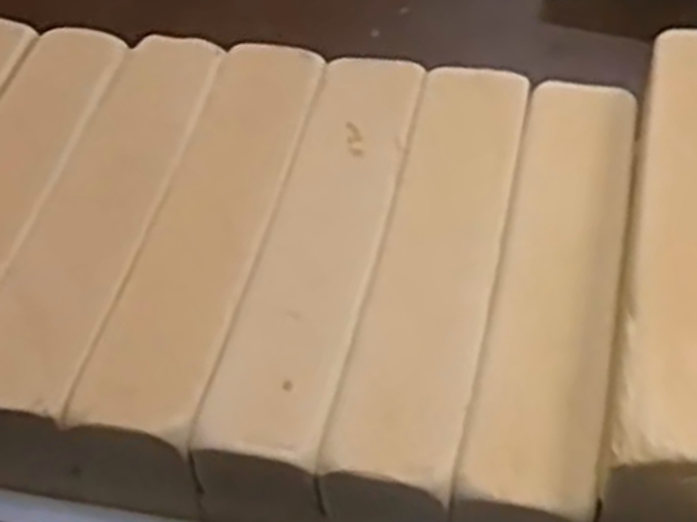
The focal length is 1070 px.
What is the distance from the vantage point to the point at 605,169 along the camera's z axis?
2.329 feet

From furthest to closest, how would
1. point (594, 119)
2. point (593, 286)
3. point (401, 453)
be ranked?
point (594, 119), point (593, 286), point (401, 453)

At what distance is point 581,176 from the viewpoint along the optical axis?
0.714m

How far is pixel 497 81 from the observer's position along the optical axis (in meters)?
0.775

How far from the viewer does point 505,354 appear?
628mm

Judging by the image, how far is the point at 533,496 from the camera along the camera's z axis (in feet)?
1.854

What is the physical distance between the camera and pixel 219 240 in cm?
71.0

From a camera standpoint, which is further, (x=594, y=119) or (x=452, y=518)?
(x=594, y=119)

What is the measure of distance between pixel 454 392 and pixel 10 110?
0.396 meters

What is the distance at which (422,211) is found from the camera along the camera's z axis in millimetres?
713

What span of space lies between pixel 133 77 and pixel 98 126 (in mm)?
52

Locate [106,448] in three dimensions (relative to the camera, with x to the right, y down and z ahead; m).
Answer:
(-0.141, 0.109, 0.629)

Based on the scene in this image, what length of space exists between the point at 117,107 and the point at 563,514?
1.451 ft

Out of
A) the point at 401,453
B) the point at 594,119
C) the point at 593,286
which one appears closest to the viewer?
the point at 401,453

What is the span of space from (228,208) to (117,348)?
0.437 feet

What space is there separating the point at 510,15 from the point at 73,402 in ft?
5.583

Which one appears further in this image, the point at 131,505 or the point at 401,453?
the point at 131,505

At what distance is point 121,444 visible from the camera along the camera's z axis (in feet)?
2.045

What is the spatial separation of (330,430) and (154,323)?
13.6 cm

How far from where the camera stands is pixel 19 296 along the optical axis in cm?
68.3

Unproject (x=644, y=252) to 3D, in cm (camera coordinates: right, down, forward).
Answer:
(16.7, -0.5, 60.2)

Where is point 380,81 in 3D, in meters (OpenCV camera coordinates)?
(0.024, -0.132, 0.790)
